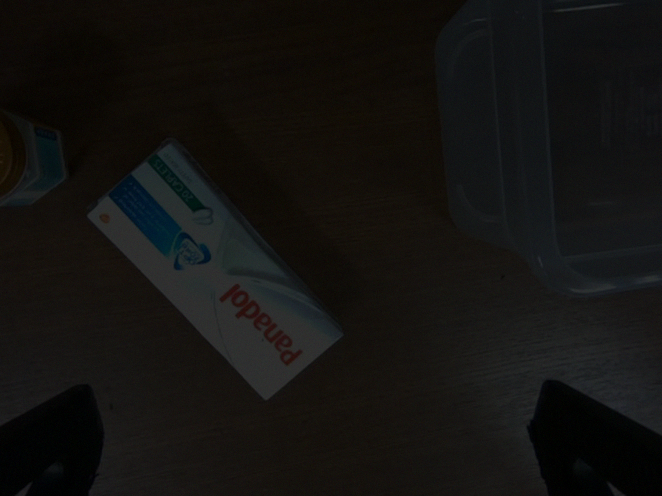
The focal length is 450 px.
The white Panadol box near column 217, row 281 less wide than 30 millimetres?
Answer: no
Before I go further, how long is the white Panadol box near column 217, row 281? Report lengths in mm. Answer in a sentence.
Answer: It comes to about 119 millimetres.
